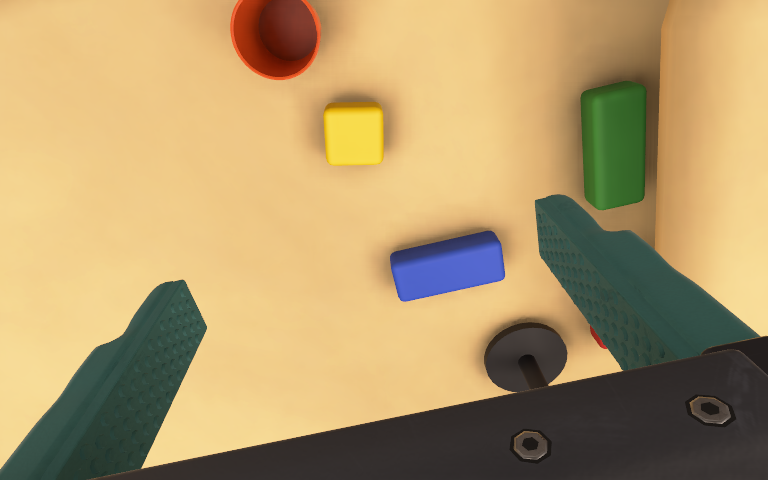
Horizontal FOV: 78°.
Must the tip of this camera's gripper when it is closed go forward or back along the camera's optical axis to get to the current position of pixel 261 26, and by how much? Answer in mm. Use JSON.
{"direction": "forward", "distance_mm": 306}

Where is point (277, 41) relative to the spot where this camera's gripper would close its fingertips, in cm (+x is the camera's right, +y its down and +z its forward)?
(-9.7, -20.1, 31.2)

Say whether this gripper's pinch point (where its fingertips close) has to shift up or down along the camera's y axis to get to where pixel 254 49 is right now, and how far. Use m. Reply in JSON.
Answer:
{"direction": "up", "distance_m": 0.181}

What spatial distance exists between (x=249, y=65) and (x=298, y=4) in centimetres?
10.0

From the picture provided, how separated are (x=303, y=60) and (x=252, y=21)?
55 millimetres

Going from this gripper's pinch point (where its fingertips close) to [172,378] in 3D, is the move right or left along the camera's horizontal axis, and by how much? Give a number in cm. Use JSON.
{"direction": "left", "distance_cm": 5.1}

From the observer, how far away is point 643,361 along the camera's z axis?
0.091 metres

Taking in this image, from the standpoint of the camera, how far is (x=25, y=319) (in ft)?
1.967

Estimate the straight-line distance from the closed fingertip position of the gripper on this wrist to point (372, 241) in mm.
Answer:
423

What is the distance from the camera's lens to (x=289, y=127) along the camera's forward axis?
0.511 m

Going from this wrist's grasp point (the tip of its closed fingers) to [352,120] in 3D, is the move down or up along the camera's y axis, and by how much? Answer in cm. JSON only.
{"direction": "up", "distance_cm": 12.6}

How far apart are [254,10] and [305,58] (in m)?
0.060

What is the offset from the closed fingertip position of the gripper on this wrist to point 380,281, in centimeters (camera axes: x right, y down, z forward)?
(0.2, 4.4, 44.8)

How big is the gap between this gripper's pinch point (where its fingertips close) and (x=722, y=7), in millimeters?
338

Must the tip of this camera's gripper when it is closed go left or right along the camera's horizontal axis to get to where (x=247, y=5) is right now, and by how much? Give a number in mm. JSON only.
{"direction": "left", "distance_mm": 107}

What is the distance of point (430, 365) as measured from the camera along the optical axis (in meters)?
0.664

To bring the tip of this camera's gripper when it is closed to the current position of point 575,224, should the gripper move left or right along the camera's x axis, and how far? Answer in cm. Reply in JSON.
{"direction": "right", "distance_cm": 5.7}

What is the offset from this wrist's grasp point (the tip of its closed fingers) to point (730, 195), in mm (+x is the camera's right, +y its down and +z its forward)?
(280, -43, 224)

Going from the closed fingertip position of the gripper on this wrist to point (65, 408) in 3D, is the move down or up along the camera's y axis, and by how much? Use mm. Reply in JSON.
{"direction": "down", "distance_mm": 28}

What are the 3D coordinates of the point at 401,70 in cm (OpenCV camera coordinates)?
(1.8, -17.4, 49.1)
